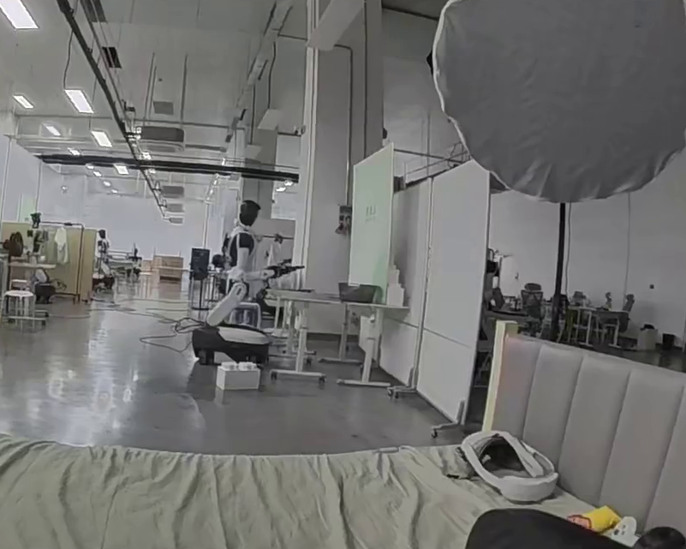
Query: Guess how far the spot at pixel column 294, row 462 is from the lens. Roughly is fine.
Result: 118 cm.
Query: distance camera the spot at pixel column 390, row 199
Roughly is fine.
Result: 442 cm.
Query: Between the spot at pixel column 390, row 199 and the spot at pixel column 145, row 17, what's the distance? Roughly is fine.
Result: 541 cm.
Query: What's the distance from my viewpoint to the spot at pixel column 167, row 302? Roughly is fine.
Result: 681 cm.
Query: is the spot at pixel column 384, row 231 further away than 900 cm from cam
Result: No.
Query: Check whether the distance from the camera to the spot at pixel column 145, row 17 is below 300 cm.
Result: No.
